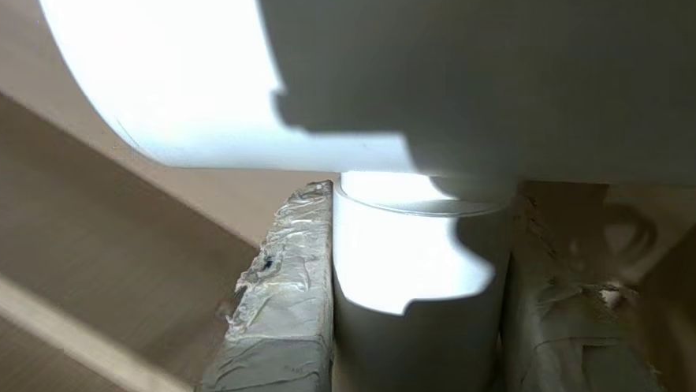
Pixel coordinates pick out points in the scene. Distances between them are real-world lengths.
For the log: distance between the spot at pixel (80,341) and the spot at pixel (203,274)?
75 millimetres or so.
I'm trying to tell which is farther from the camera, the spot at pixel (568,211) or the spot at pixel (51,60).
The spot at pixel (51,60) is deeper.
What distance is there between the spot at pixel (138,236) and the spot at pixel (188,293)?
Looks like 48 millimetres.
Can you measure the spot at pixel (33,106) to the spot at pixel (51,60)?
It comes to 35 millimetres.
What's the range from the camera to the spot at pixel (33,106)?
326 millimetres from the camera.
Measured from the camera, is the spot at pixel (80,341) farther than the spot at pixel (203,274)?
nope
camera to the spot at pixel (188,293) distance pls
Approximately 275 millimetres.
